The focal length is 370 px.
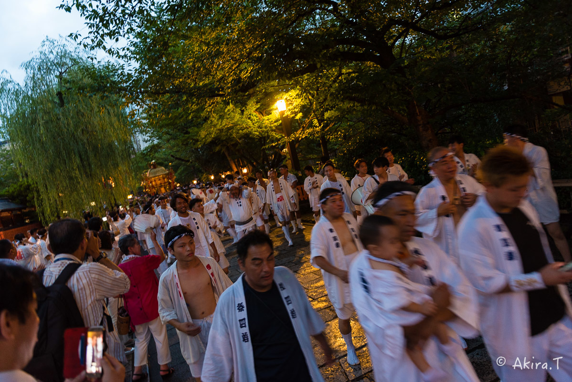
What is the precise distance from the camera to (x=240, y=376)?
2.62m

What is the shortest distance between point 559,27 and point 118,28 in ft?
31.3

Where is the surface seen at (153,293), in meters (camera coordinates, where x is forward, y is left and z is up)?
(4.64, 1.65, -1.29)

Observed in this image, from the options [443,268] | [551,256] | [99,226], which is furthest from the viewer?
[99,226]

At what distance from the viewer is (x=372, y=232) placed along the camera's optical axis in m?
2.08

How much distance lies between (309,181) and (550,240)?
580cm

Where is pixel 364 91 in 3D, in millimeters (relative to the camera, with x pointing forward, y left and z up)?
(8961, -1889, 2397)

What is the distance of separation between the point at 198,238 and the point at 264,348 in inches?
168

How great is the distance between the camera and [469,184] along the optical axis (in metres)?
4.30

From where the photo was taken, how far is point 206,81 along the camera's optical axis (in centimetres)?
1022

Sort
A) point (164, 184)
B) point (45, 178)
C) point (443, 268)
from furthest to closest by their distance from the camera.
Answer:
point (164, 184)
point (45, 178)
point (443, 268)

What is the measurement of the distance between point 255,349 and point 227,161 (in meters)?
29.3

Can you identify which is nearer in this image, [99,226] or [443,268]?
[443,268]

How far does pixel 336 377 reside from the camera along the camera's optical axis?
375 cm

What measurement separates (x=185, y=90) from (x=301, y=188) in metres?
7.81

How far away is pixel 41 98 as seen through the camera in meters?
16.0

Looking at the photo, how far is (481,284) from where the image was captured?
237cm

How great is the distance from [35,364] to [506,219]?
3.25 m

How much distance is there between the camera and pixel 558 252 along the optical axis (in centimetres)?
569

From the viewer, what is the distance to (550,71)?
893cm

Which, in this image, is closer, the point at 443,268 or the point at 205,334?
the point at 443,268

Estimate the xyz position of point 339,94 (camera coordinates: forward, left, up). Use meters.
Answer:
(9.31, -1.34, 2.42)

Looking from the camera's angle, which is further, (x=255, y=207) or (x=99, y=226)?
(x=255, y=207)
